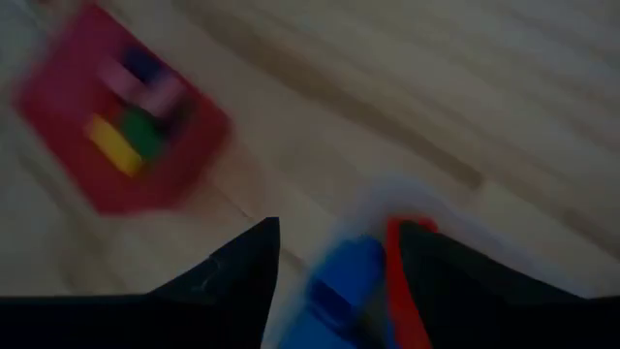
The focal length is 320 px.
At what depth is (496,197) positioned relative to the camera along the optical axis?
22.4 cm

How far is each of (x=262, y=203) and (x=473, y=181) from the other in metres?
0.170

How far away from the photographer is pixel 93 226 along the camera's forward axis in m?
0.327

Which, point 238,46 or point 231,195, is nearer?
point 231,195

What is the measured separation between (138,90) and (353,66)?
205 millimetres

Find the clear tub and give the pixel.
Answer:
(402,199)

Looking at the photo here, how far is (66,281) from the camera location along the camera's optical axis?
12.82 inches

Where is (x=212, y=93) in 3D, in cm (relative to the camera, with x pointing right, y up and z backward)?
(-10.0, 8.2, -31.1)

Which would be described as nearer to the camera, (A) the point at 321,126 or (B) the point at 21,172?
(A) the point at 321,126

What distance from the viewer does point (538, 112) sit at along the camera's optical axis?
8.87 inches

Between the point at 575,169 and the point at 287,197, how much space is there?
0.211m

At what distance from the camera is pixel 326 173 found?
0.866 ft

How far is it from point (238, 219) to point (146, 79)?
0.168 metres

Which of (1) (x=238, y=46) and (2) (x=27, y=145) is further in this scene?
(2) (x=27, y=145)

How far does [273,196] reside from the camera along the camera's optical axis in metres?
0.275

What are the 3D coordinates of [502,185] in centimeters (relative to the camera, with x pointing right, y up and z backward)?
(13.6, -0.7, -22.4)

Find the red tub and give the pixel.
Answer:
[116,131]

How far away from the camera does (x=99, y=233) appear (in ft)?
1.061

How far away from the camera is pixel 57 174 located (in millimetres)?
355
